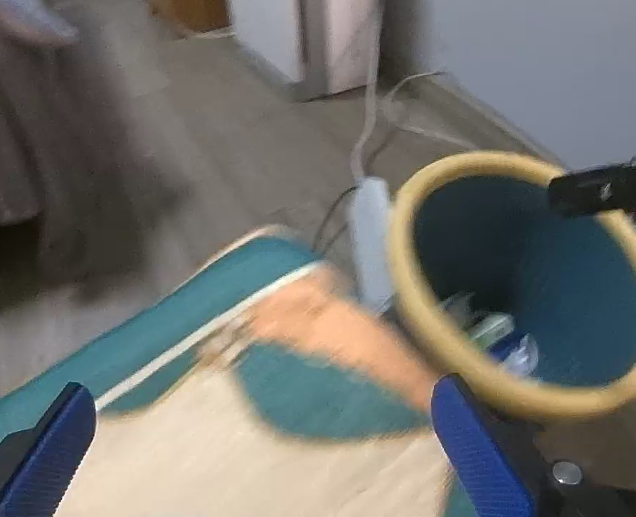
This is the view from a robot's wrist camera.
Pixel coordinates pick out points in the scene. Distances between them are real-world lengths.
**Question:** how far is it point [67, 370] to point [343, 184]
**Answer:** 59.7 cm.

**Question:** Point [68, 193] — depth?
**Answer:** 62.6 cm.

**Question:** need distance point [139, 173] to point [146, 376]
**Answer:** 64.0 cm.

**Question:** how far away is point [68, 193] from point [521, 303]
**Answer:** 68.3 cm.

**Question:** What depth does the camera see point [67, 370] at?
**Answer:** 27.1 cm.

